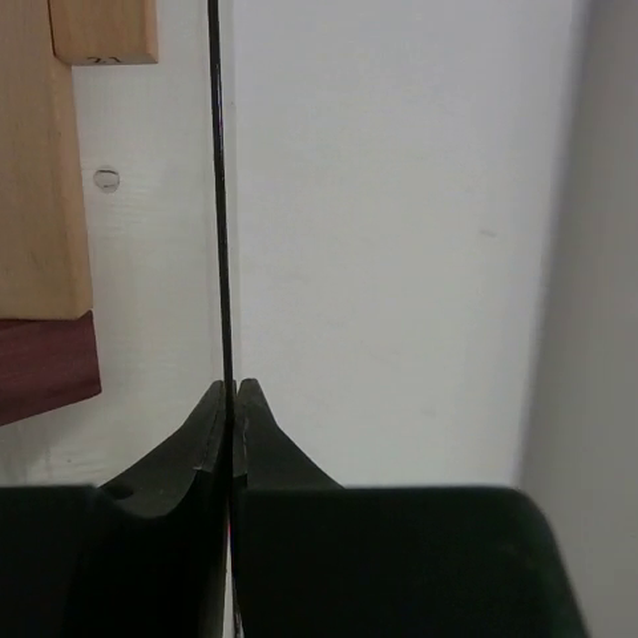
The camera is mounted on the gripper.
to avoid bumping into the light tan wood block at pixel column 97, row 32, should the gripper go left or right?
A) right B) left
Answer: A) right
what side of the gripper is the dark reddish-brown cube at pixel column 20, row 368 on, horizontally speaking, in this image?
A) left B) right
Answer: A) left
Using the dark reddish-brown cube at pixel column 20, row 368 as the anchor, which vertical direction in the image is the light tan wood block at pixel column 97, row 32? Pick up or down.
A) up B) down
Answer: A) up
